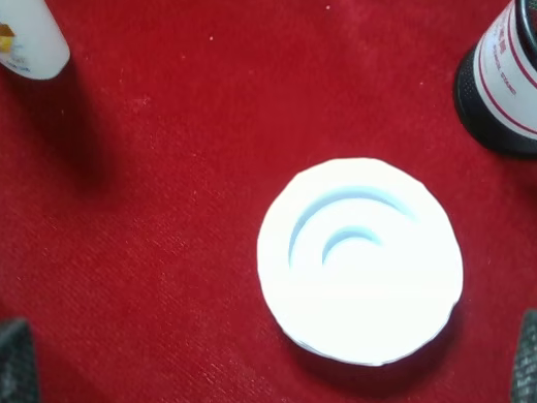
Find the white round dish. Give the pixel, then the depth in inches. Answer: (358, 259), 13.1 inches
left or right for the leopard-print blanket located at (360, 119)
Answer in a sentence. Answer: No leopard-print blanket in view, so I can't say.
